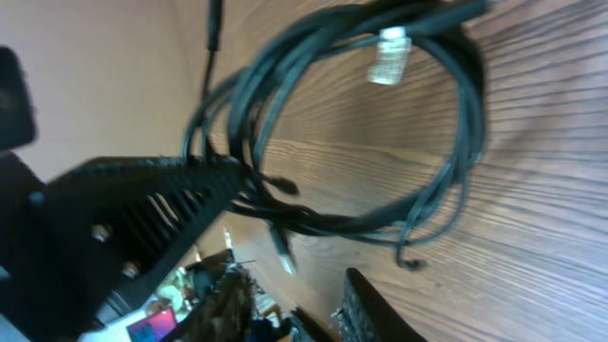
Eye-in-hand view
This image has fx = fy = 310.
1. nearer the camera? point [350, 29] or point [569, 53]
Point [350, 29].
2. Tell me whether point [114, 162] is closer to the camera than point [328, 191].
Yes.
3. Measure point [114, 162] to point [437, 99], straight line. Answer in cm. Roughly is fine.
~25 centimeters.
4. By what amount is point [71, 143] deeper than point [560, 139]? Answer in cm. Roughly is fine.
~55 centimeters.
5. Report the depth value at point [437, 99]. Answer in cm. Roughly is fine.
~27 centimeters.
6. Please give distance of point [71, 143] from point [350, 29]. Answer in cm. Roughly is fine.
~85 centimeters.
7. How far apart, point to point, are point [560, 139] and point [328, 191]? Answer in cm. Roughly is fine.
~28 centimeters.
